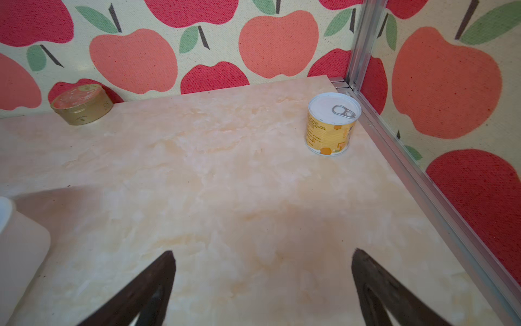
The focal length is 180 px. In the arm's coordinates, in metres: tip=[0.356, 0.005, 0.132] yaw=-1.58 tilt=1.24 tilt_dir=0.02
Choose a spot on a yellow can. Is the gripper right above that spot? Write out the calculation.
Yellow can: at (332, 124)
Where the gripper would land: (271, 303)
Offset right in the image ≈ 0.093 m
Offset up in the image ≈ 0.182 m
Image right, in the arm's axes = (cos(yaw), sin(yaw)) = (cos(-1.58), sin(-1.58)) = (-0.009, -1.000)
Image up, in the arm's axes = (-sin(yaw), cos(yaw)) = (1.000, -0.009)
Move = offset right * image right + offset up * image up = 0.093 * (-0.009, -1.000) + 0.182 * (1.000, -0.009) = (0.181, -0.095) m
Target = tip + move = (0.356, 0.005) + (0.181, -0.095) = (0.537, -0.090) m
Length of the move = sqrt(0.181^2 + (-0.095)^2) = 0.204 m
Lined up (within 0.02 m)? 0.204 >= 0.02, so no
